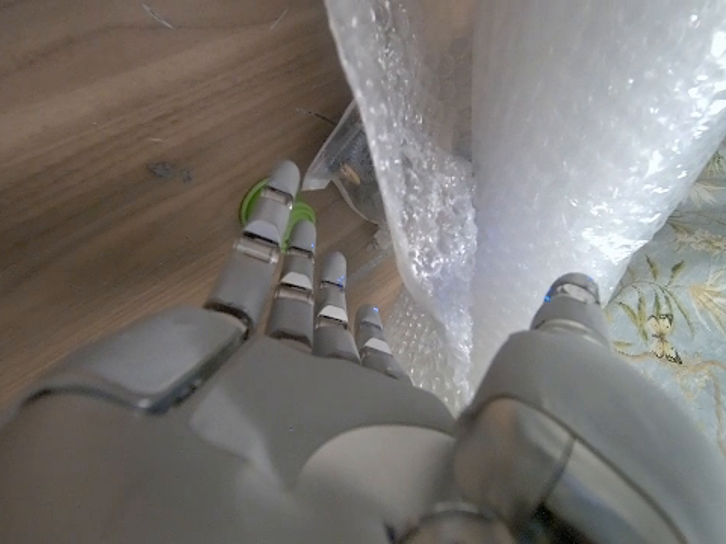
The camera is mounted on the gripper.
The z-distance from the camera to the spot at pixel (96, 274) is 20.8 cm.
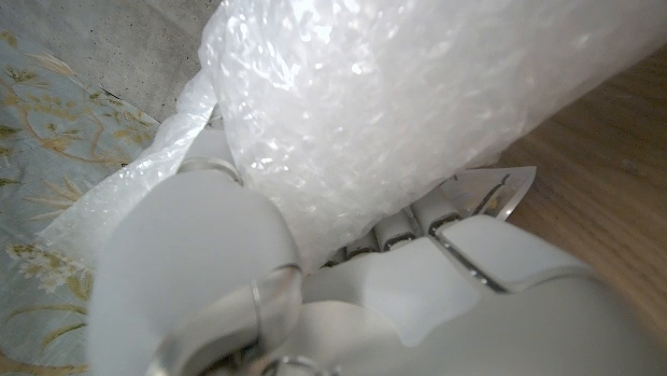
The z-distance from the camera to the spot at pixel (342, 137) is 7.6 cm.
